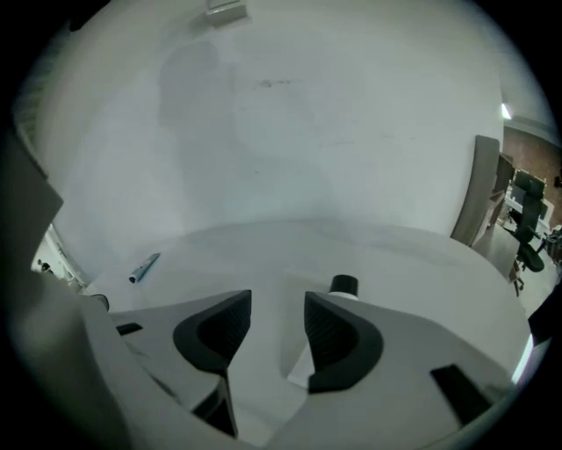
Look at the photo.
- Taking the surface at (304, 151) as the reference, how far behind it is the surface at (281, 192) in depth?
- Around 43 millimetres, I think.
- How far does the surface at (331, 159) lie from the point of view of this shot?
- Close to 263 millimetres.
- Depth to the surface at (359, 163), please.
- Around 263 millimetres.
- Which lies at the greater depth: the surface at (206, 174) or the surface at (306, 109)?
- The more distant is the surface at (206, 174).
